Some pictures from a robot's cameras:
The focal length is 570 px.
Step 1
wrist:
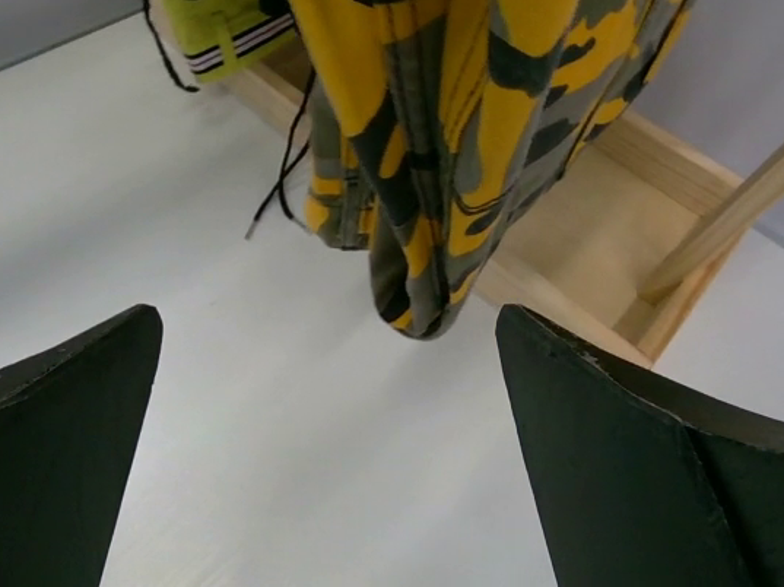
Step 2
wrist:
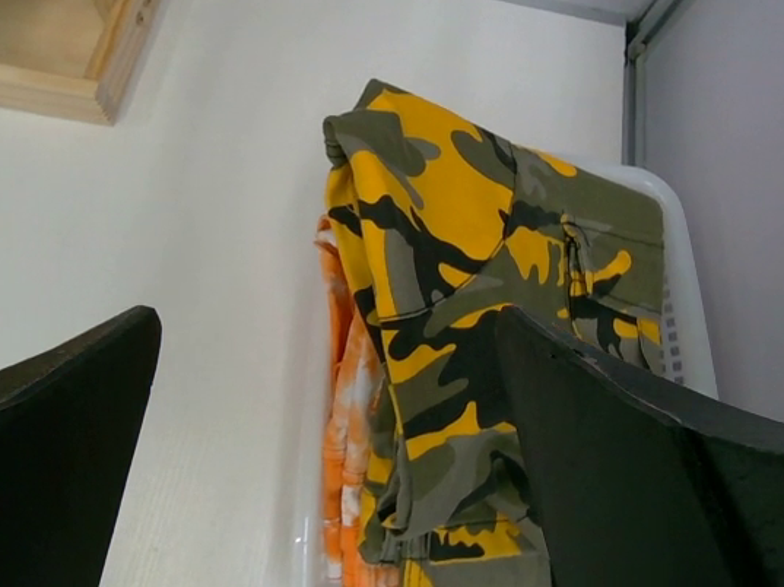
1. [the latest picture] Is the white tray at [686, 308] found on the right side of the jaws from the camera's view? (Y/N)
Y.
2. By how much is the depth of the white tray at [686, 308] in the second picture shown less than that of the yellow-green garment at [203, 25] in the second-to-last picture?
7.8 cm.
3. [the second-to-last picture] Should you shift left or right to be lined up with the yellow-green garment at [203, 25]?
Left.
